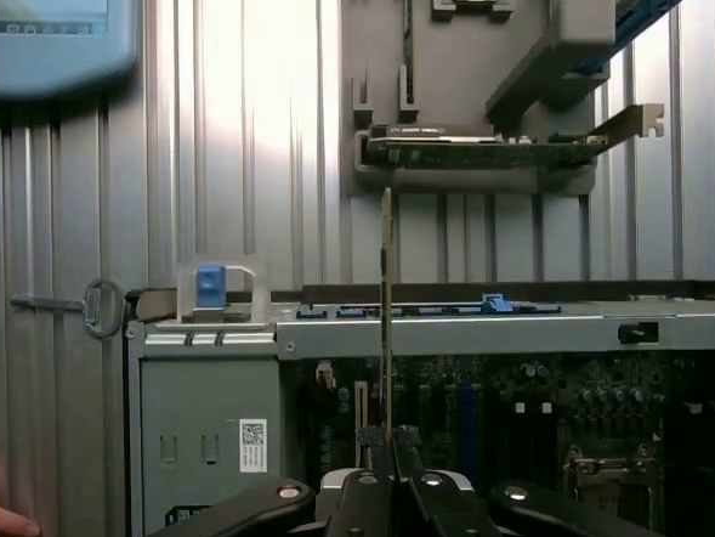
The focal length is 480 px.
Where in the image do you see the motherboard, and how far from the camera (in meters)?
(550,406), 0.357 meters

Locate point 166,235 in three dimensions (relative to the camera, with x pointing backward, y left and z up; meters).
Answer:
(-0.389, 0.156, 0.027)

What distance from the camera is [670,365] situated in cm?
37.7

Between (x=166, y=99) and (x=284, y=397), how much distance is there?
281 millimetres

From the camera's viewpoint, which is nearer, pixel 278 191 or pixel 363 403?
pixel 363 403

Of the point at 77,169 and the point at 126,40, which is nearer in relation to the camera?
the point at 126,40

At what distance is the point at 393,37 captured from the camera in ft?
1.28

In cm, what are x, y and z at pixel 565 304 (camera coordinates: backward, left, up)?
(-33.9, -14.7, -2.5)

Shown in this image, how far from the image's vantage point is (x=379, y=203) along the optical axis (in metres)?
0.39

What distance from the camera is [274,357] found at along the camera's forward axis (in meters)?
0.23

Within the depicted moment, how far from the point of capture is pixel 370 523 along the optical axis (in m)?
0.08

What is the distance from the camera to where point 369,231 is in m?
0.39

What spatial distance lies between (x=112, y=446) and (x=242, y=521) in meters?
0.36

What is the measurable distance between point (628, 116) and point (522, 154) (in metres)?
0.07

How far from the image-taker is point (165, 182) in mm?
391

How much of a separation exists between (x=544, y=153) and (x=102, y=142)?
0.34 metres

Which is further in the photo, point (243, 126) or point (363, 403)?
point (243, 126)

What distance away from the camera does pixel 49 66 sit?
352mm

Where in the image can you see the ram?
(389, 309)
